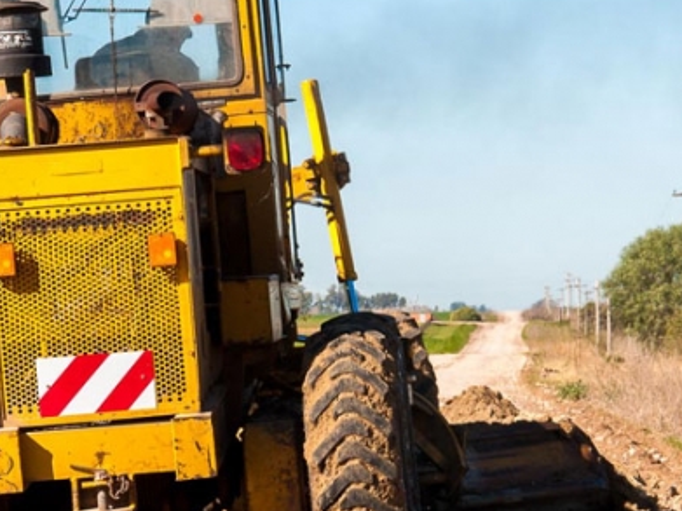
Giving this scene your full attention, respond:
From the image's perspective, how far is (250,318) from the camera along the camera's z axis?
325 inches

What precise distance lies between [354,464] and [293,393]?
64.7 inches

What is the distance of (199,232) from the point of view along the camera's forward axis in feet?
26.7

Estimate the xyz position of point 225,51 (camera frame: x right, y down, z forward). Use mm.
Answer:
(-614, -1089, 8662)

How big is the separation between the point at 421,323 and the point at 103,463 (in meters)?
6.08

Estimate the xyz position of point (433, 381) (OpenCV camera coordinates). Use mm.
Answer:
(755, 1025, 13278)

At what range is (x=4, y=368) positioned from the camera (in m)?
7.45

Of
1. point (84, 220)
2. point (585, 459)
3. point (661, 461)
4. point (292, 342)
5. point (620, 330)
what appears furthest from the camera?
point (620, 330)

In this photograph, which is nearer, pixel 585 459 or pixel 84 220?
pixel 84 220

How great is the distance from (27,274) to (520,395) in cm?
2510

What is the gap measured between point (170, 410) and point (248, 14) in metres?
2.33

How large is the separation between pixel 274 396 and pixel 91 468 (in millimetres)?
1786

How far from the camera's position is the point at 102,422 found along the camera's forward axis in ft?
24.4

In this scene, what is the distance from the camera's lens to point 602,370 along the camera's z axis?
114ft

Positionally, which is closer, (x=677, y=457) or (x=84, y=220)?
(x=84, y=220)

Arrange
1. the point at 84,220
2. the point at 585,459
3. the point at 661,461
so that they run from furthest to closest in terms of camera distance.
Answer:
the point at 661,461 → the point at 585,459 → the point at 84,220

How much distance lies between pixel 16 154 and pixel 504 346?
2553 inches

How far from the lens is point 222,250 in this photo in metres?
8.74

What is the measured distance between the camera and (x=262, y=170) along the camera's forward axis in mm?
8632

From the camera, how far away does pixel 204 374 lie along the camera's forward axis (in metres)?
7.64

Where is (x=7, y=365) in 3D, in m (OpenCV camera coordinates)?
(-1.52, 0.50, 7.46)

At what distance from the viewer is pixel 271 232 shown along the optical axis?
8.67m
